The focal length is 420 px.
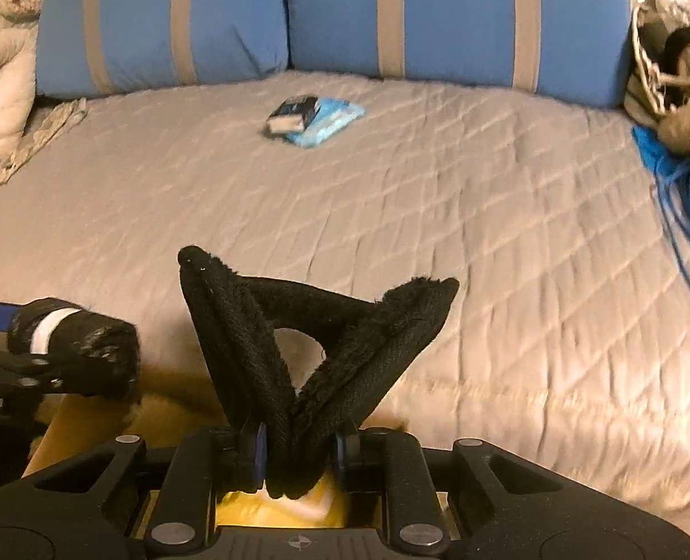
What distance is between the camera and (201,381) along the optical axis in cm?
28.0

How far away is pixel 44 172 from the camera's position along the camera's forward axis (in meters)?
0.567

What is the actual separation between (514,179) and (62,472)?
1.557ft

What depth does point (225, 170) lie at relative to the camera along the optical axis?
0.492 metres

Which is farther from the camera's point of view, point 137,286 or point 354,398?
point 137,286

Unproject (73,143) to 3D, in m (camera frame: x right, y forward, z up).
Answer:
(-0.488, 0.630, 0.263)

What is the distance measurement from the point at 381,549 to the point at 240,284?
88mm

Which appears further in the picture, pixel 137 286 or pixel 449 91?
pixel 449 91

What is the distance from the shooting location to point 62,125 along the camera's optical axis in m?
0.689

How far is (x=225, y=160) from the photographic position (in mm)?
509

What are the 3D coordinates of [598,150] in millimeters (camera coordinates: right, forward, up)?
(351, 486, 182)

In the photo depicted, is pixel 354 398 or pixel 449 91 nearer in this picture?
pixel 354 398

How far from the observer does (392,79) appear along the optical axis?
65.5 cm

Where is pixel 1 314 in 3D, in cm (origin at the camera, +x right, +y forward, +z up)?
(-20.7, 19.3, -1.7)

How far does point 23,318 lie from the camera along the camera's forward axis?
0.641 feet

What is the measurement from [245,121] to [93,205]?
0.248m

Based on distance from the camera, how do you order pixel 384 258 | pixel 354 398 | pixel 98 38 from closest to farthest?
pixel 354 398, pixel 384 258, pixel 98 38

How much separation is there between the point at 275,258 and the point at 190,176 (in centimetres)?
20.1

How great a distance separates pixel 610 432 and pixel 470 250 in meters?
0.198

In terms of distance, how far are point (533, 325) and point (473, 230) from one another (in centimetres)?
11.3

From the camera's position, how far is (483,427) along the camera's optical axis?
0.947 feet

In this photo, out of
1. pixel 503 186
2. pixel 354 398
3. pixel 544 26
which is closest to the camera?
pixel 354 398

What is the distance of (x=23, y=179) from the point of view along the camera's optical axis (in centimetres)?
56.1
